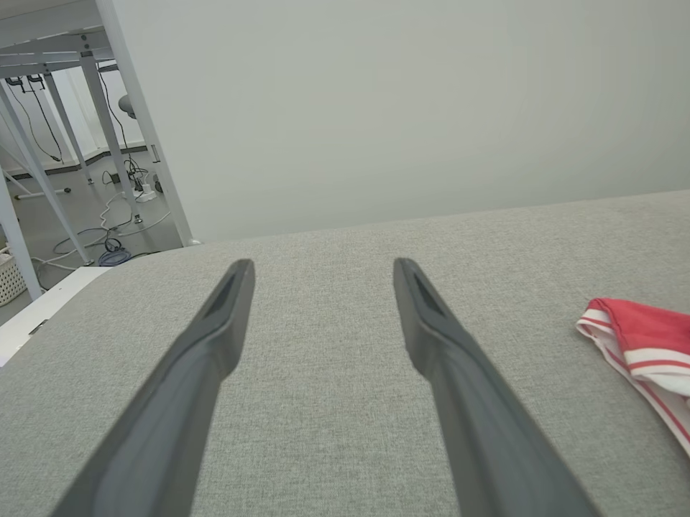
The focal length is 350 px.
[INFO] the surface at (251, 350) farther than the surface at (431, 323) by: 202 millimetres
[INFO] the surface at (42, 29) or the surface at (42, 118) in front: the surface at (42, 29)
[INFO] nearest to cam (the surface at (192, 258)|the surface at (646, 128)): the surface at (192, 258)
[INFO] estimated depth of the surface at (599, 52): 577 millimetres
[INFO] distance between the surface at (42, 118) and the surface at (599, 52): 2887 millimetres
